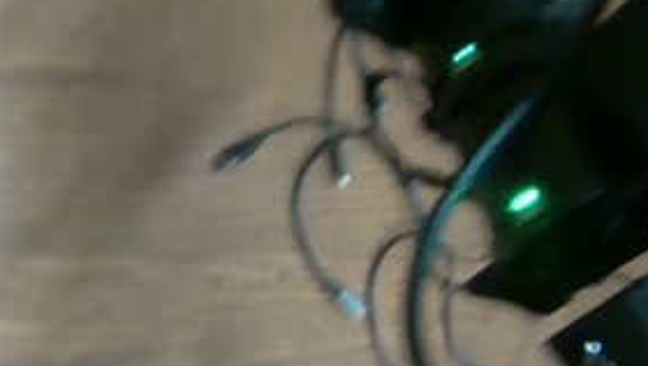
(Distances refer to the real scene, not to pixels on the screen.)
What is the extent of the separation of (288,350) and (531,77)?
362mm

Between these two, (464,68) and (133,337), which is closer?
(464,68)

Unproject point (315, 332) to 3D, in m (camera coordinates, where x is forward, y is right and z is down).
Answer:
(0.584, -0.008, 0.112)

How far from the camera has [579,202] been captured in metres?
0.23

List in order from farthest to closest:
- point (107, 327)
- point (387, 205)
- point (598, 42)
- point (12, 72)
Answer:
point (387, 205)
point (107, 327)
point (12, 72)
point (598, 42)

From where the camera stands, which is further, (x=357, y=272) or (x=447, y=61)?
(x=357, y=272)

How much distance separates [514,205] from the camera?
0.23 metres

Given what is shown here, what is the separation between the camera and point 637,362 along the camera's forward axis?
20.4cm

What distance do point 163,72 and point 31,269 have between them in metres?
0.16

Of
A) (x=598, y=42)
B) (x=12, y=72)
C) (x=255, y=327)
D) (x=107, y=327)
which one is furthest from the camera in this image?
(x=255, y=327)

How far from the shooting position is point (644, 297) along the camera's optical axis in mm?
208

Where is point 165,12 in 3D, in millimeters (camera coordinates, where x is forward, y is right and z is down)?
(501, -109, -117)

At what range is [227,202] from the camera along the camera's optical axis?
1.733 feet

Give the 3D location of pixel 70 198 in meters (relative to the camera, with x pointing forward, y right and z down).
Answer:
(0.434, -0.151, 0.009)

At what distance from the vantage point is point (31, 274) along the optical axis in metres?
0.41

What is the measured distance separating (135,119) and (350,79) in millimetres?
231

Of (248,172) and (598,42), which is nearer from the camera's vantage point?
(598,42)

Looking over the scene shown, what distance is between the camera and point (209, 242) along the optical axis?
1.680 feet

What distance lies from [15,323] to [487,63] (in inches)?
11.45

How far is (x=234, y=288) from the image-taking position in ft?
1.73

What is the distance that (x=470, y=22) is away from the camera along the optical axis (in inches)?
10.53

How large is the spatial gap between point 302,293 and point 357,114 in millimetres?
165

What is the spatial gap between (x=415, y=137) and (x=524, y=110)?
0.47 m
